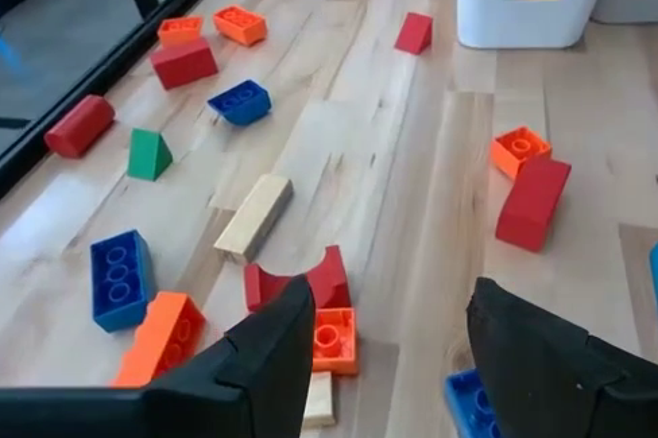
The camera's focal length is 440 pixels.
**Question:** If the small orange block at column 521, row 146 is going to bump into the blue brick at column 242, row 103 by moving sideways, it has to move which way in the picture, right or left?
**Answer:** left

**Question:** If the small orange block at column 521, row 146 had been mistakenly moved to exactly where the blue brick at column 242, row 103 is, which way would it need to go back in the image, right or left?
**Answer:** right

